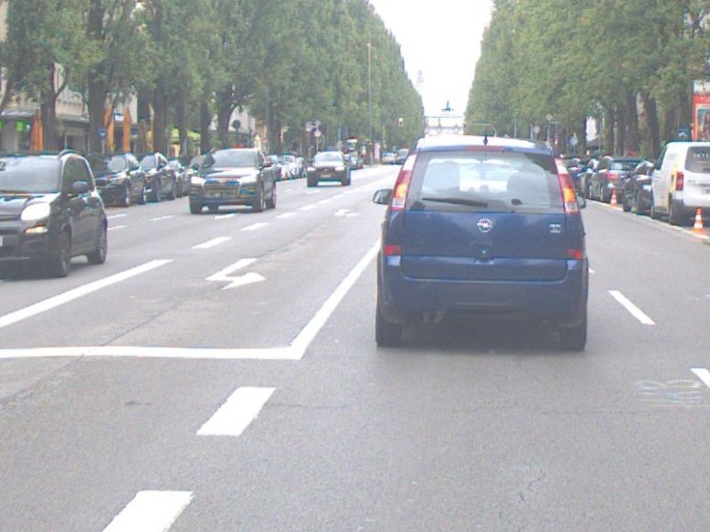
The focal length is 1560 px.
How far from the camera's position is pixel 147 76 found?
74566 millimetres

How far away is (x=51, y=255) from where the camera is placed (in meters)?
19.4

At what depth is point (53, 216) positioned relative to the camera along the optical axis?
64.1 ft

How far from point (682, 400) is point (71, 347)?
5.03 metres

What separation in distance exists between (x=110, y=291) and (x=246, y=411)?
334 inches

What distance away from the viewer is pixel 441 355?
1191cm

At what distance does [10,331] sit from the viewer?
44.7ft

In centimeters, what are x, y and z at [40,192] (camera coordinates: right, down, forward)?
(-393, -89, 1999)

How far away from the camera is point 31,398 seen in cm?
978

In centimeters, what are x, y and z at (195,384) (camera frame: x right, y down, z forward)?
(-103, 73, 1041)

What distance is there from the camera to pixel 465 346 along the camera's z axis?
11.8 m

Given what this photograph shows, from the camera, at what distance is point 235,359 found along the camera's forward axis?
11675 mm

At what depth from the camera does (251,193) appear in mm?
41221

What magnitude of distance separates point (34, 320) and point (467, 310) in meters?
5.00

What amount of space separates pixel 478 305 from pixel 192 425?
3.06 meters

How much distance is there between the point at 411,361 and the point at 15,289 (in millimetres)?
8063

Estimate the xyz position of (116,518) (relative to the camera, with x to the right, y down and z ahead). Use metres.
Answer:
(-1.00, 1.02, 6.81)
